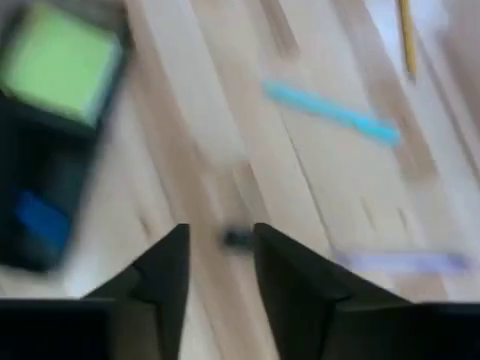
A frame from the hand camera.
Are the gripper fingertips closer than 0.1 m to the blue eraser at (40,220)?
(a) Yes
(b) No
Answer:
(b) No
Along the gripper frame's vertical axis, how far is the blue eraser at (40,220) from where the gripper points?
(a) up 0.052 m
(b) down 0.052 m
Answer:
(b) down 0.052 m
